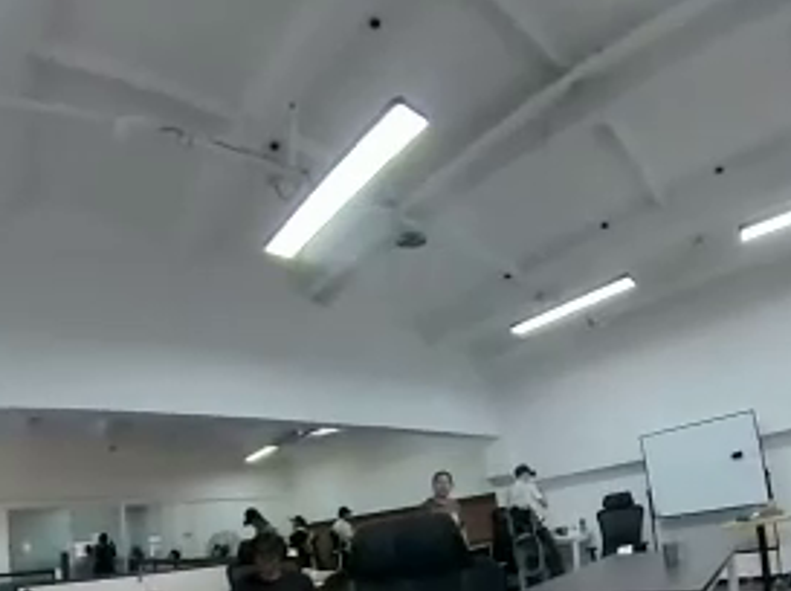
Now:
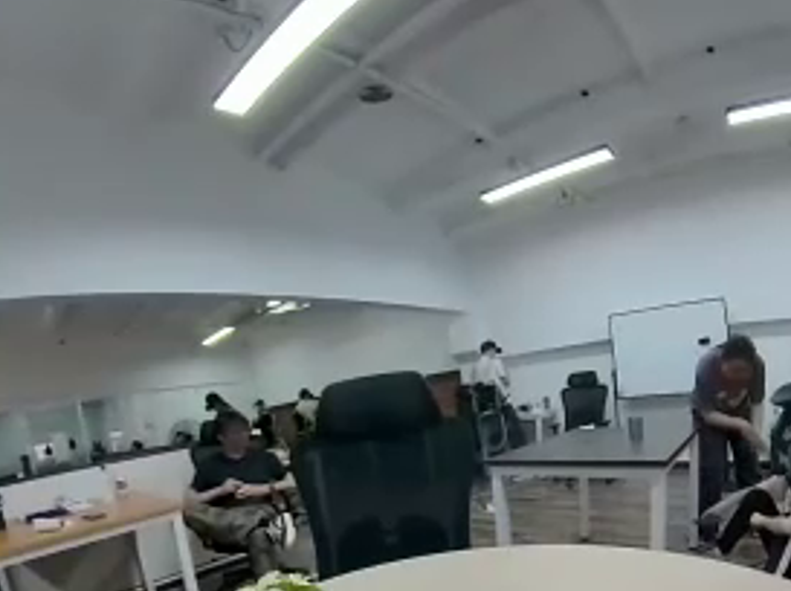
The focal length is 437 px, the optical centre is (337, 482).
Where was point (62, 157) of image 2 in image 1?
[126, 283]
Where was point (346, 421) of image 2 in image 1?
[378, 559]
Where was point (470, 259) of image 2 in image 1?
[503, 388]
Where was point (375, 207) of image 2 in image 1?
[412, 339]
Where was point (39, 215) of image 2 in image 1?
[101, 335]
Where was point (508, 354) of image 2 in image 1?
[542, 478]
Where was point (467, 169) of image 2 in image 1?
[498, 304]
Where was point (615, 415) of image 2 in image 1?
[652, 536]
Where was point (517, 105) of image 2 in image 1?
[542, 241]
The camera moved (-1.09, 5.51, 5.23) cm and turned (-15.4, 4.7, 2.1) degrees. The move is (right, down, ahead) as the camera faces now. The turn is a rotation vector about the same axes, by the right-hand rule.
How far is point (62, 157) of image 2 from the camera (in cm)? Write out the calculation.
In image 1: (126, 283)
Lens distortion: too large to triangulate
Estimated depth ≈ 251.3 cm
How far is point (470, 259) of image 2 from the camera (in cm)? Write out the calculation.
In image 1: (503, 388)
Lens distortion: too large to triangulate
Estimated depth ≈ 532.6 cm
